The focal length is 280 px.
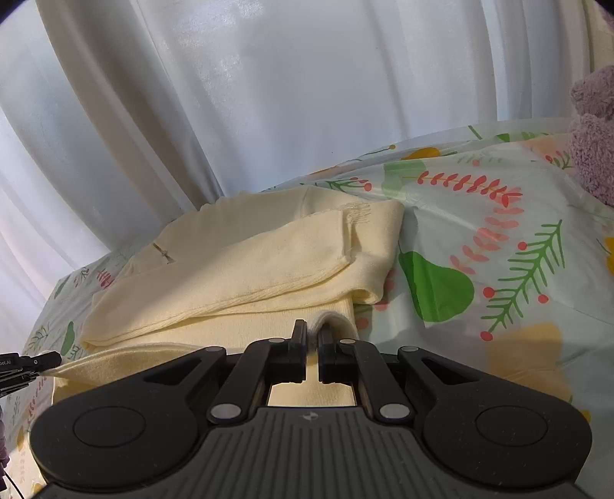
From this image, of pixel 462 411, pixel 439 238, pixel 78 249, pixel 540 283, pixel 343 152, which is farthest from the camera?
pixel 78 249

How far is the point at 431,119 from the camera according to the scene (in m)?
0.402

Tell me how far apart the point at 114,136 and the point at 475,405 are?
551 mm

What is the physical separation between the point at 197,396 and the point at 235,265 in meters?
0.260

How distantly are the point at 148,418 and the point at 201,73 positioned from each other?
0.442 meters

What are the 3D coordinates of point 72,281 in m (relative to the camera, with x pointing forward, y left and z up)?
(0.523, 0.584, -0.056)

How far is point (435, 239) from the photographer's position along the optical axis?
0.258 meters

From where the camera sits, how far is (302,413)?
0.056 m

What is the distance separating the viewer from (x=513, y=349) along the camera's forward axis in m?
0.158

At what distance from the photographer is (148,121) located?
384 millimetres

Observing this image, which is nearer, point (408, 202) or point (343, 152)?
point (408, 202)

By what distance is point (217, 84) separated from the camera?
355 mm

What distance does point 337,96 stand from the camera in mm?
386

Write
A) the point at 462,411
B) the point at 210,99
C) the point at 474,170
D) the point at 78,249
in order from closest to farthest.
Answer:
the point at 462,411, the point at 474,170, the point at 210,99, the point at 78,249

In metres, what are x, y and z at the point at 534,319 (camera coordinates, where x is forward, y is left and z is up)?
(0.163, -0.168, -0.046)

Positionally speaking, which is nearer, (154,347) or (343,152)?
(154,347)

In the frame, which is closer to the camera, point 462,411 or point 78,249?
point 462,411

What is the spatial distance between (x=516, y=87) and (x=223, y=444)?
0.566 m

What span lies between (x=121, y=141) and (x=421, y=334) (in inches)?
20.48

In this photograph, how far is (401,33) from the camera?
0.984 ft

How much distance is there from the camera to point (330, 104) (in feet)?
1.306

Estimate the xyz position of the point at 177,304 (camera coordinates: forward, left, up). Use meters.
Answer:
(0.309, 0.156, -0.054)

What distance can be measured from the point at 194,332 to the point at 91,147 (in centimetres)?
40.0
